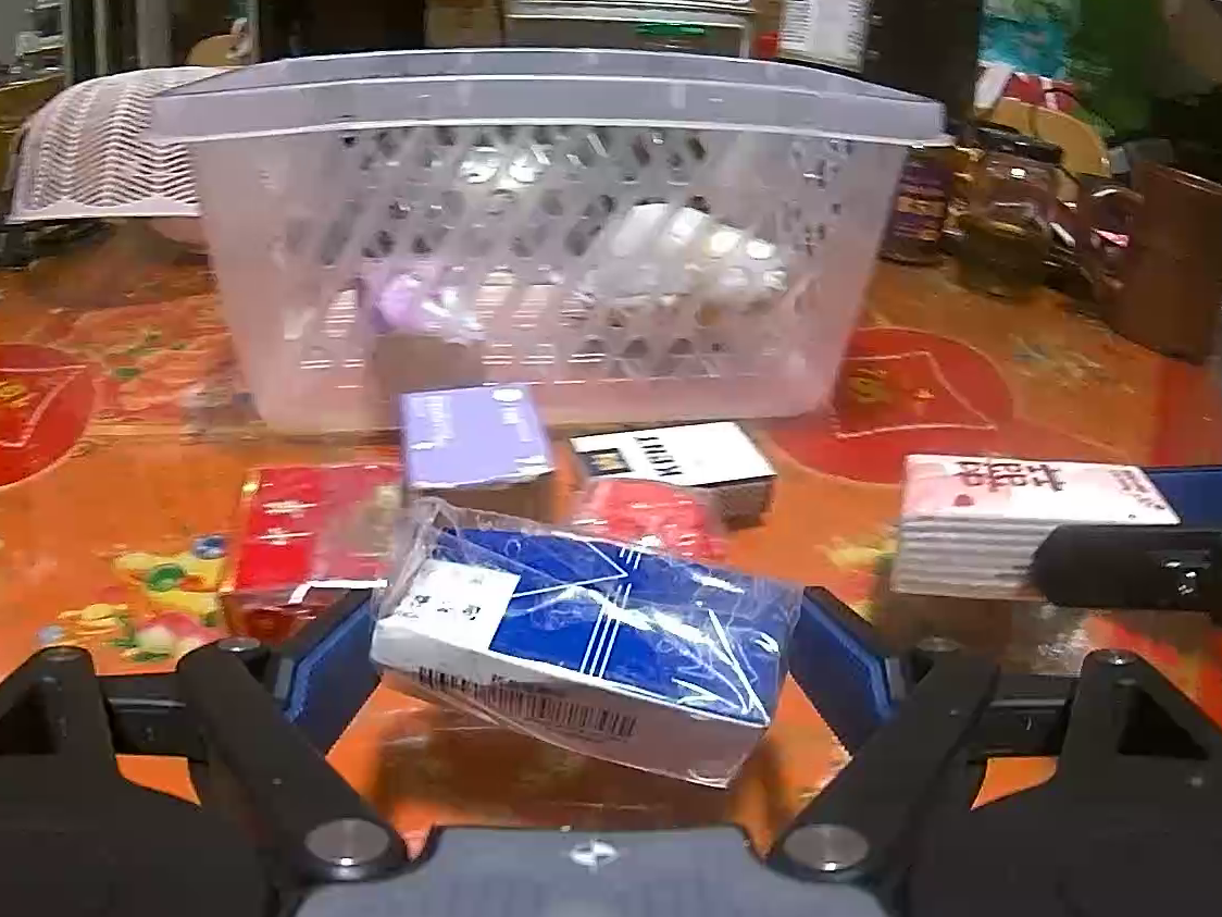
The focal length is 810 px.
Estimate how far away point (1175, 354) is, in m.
0.415
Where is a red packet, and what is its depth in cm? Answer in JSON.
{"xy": [304, 534], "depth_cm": 20.2}
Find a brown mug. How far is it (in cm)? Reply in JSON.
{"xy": [1180, 257], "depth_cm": 39.4}
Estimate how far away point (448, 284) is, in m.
0.269
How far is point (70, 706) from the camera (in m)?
0.077
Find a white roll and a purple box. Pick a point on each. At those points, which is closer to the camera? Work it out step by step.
White roll: pixel (685, 268), depth ≈ 27.6 cm
Purple box: pixel (473, 447), depth ≈ 21.7 cm
Comparison: 21.7 < 27.6
Closer to the camera: purple box
